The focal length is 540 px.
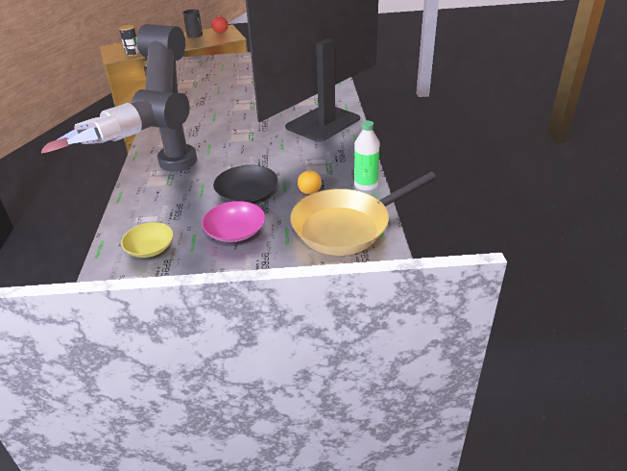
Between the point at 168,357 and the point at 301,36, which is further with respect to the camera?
the point at 301,36

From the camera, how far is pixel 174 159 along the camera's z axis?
159.2cm

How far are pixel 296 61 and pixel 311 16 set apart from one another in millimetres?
135

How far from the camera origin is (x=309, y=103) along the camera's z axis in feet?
6.36

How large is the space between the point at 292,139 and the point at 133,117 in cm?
59.6

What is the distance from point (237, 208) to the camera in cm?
140.6

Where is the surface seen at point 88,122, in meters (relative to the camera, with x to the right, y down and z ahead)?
(-0.505, -0.254, 1.191)

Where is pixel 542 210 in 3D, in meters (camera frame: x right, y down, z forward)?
(1.141, -0.123, 2.738)

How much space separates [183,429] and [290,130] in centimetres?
109.4

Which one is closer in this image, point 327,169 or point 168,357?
point 168,357

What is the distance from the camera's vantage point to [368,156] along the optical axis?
1423 millimetres

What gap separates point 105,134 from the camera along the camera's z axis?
46.30 inches

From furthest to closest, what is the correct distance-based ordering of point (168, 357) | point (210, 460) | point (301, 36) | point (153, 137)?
point (153, 137) > point (301, 36) > point (210, 460) > point (168, 357)

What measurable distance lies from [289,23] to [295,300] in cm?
102.1

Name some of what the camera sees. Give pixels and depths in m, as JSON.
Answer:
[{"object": "monitor", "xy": [314, 44], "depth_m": 1.618}, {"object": "pan", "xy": [346, 218], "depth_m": 1.385}, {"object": "bowl", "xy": [245, 183], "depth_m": 1.532}]

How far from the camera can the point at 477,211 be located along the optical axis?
108.25 inches

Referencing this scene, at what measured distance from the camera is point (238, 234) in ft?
4.43

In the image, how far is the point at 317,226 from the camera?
136.4 centimetres
